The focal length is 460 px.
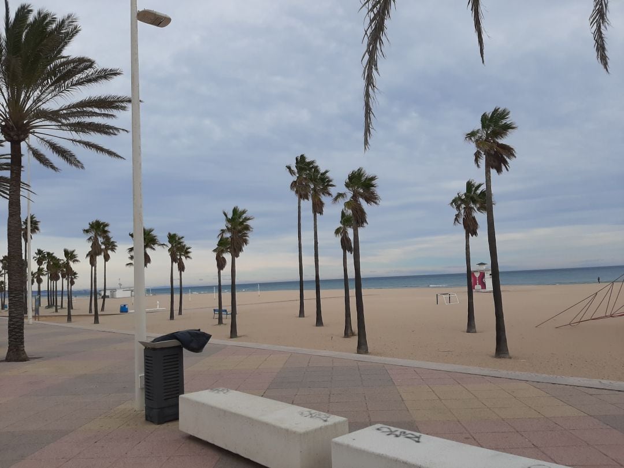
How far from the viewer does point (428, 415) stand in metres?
5.95

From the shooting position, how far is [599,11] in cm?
577

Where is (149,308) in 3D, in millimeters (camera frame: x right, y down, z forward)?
(-20601, 9511, 58156)

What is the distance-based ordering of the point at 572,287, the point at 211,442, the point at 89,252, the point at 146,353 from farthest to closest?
the point at 572,287
the point at 89,252
the point at 146,353
the point at 211,442

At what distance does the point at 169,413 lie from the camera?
6.03 m

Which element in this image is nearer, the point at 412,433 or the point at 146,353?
the point at 412,433

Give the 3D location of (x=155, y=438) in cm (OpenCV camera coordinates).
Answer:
(-187, 243, 545)

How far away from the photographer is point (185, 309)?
52219mm

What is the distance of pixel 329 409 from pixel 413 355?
34.0 ft

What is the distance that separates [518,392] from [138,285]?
5908mm

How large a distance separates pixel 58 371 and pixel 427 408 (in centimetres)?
878

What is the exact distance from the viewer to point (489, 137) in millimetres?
17016

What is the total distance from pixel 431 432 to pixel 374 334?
705 inches

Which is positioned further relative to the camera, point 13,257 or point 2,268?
point 2,268

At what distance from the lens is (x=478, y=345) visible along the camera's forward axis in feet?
60.5

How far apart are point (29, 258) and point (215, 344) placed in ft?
74.0

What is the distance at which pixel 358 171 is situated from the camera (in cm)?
1852

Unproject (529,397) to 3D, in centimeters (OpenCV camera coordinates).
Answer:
(315, 237, 663)

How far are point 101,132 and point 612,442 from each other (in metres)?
15.3

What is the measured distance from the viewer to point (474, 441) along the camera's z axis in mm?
4918

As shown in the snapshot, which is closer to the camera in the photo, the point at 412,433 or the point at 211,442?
the point at 412,433

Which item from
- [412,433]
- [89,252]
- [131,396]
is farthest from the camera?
[89,252]

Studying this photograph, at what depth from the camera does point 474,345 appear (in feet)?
60.5
